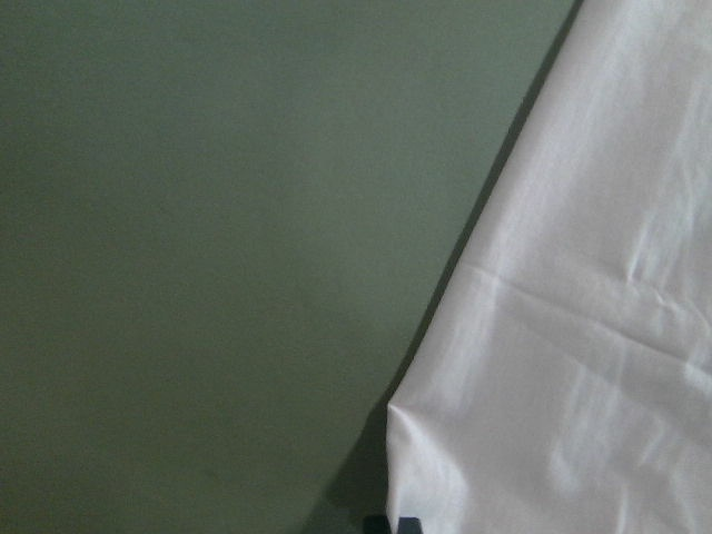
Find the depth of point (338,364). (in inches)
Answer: 7.2 in
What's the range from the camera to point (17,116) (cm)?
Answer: 19.1 cm
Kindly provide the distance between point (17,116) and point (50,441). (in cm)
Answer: 11.9 cm
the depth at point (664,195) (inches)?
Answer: 7.5 in
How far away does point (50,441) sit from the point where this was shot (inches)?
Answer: 7.0 in
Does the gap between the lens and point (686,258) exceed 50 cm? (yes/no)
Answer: no
